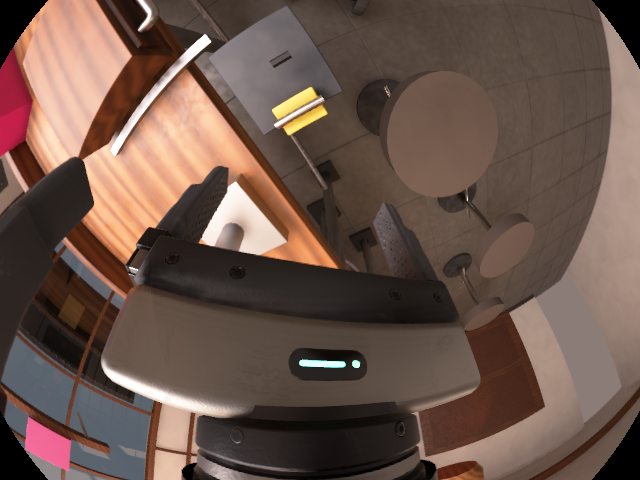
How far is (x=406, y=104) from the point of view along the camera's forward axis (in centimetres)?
49.6

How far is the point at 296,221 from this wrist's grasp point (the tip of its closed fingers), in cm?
27.4

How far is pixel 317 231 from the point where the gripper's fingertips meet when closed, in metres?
0.332

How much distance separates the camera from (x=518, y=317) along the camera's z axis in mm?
2853

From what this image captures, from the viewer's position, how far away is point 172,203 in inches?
14.71

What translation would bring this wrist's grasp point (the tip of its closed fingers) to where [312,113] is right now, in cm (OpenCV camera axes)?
(0.1, -12.0, 8.2)

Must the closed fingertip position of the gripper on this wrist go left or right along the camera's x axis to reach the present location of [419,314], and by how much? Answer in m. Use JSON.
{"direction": "right", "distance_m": 0.043}

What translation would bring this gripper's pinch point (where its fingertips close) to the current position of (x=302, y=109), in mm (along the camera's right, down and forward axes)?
(-10, -117, 68)

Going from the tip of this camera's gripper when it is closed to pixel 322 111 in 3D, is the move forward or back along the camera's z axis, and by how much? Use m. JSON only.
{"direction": "forward", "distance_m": 0.081}

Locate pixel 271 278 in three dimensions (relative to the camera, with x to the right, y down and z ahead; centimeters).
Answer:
(-1.4, 1.1, 6.0)

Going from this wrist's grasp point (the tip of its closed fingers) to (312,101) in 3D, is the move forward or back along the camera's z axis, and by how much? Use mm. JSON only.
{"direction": "forward", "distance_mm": 63}

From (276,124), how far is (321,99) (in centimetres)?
6.0

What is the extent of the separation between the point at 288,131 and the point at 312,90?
5.9 centimetres

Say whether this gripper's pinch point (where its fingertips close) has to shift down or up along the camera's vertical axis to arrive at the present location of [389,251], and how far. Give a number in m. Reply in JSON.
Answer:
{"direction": "down", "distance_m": 0.038}

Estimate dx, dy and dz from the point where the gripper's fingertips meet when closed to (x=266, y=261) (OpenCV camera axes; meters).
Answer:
(-0.007, 0.037, -0.085)

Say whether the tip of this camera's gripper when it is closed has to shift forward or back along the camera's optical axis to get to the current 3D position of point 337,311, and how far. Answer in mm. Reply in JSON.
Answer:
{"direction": "back", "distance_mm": 91}

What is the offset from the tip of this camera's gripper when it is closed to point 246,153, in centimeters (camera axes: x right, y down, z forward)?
(-11.1, -11.1, 17.6)

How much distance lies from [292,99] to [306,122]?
34mm

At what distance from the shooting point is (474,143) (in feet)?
1.825

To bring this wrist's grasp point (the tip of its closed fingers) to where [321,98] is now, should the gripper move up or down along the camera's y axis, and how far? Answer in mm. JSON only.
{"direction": "up", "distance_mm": 128}
